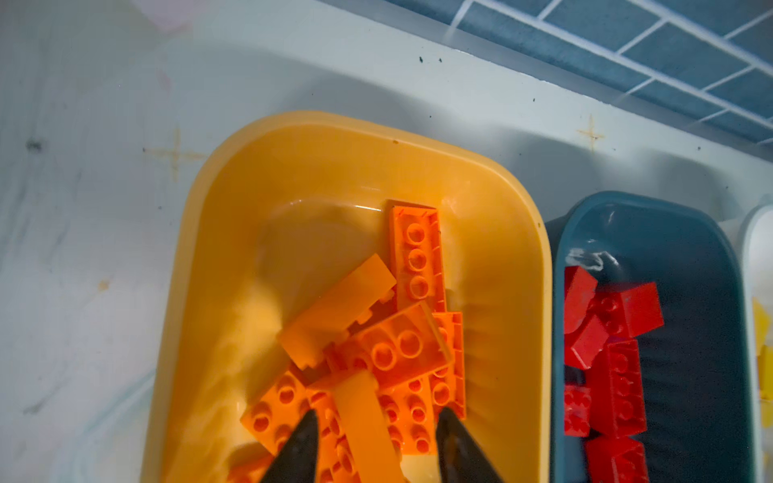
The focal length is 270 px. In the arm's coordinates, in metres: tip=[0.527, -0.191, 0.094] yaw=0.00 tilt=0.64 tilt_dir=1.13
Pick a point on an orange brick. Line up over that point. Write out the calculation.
Orange brick: pixel (414, 225)
Where the gripper would land: (351, 385)
Error right in the picture ≈ 0.046 m
Error up in the picture ≈ 0.079 m
Picture right, in the arm's axes = (cos(yaw), sin(yaw)) = (cos(0.00), sin(0.00)) = (1.000, 0.000)
Picture up, in the arm's axes = (-sin(yaw), cos(yaw)) = (0.000, 1.000)
Move = error right · picture right + error up · picture up = 0.046 · (1.000, 0.000) + 0.079 · (0.000, 1.000) = (0.046, 0.079) m
Target = tip + move = (0.527, -0.191) + (0.046, 0.079) = (0.573, -0.112) m
Distance to move = √(0.046² + 0.079²) = 0.091 m
Lined up already (within 0.02 m)? 0.091 ≥ 0.02, so no
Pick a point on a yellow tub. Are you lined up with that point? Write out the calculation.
Yellow tub: pixel (294, 190)
Where the gripper would land: (351, 385)
Error right in the picture ≈ -0.028 m
Error up in the picture ≈ 0.096 m
Picture right, in the arm's axes = (cos(yaw), sin(yaw)) = (cos(0.00), sin(0.00)) = (1.000, 0.000)
Picture up, in the arm's axes = (-sin(yaw), cos(yaw)) = (0.000, 1.000)
Move = error right · picture right + error up · picture up = -0.028 · (1.000, 0.000) + 0.096 · (0.000, 1.000) = (-0.028, 0.096) m
Target = tip + move = (0.527, -0.191) + (-0.028, 0.096) = (0.499, -0.095) m
Distance to move = √((-0.028)² + 0.096²) = 0.100 m
Lined up (within 0.02 m)? 0.100 ≥ 0.02, so no
